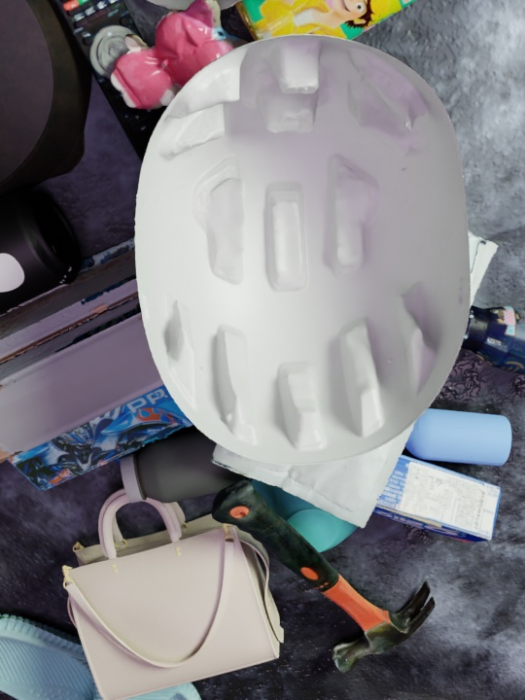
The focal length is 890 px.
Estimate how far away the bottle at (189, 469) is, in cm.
80.8
